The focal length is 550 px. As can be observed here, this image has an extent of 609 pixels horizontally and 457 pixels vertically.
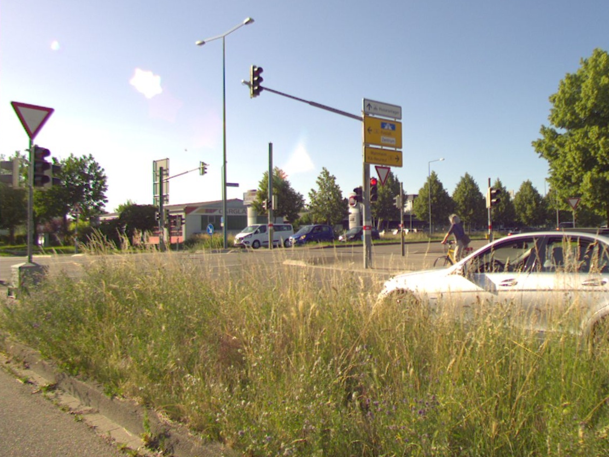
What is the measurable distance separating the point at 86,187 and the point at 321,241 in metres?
37.1

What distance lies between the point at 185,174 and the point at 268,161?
29.5 ft

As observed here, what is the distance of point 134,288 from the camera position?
7339 millimetres

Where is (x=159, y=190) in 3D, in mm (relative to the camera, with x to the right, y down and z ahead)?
(-10621, -2769, 41969)

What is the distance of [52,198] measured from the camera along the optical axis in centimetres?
6287

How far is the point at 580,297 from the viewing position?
16.8 ft

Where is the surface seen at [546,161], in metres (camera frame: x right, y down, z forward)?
(17.21, -4.65, 37.06)

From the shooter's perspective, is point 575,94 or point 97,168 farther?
point 97,168

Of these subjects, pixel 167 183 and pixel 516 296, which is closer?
pixel 516 296

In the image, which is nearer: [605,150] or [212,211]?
[605,150]

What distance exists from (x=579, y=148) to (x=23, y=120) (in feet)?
101

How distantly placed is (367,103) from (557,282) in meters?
14.6

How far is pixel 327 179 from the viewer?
68023 mm

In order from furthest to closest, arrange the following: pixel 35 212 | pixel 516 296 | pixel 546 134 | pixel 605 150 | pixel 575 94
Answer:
pixel 35 212 → pixel 546 134 → pixel 575 94 → pixel 605 150 → pixel 516 296

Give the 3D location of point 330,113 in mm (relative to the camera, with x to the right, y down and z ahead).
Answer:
(917, -3773, 18356)

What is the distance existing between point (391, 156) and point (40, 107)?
11628 mm

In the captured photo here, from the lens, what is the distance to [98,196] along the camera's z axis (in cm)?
6519

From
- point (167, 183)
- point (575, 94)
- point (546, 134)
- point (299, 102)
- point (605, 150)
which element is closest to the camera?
point (299, 102)

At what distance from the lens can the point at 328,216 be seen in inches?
2656

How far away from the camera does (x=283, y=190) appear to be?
60.5 meters

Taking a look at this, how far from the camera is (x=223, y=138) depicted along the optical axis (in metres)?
30.8

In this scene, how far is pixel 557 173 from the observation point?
3555cm

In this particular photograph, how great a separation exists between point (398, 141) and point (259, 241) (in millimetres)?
24977
